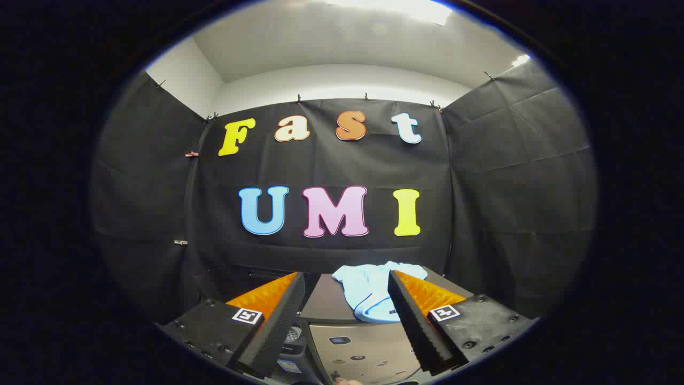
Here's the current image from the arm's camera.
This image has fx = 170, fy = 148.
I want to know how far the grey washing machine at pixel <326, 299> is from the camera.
346 mm
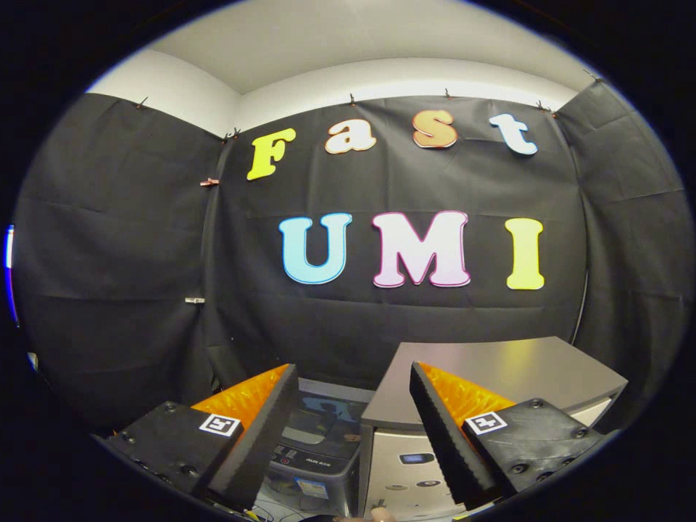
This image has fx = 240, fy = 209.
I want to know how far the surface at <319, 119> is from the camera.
1067 mm
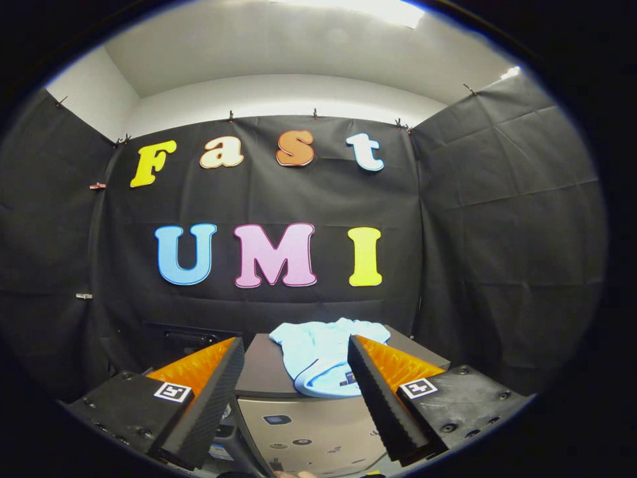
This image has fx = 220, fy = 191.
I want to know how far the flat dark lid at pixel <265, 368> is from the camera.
307 mm
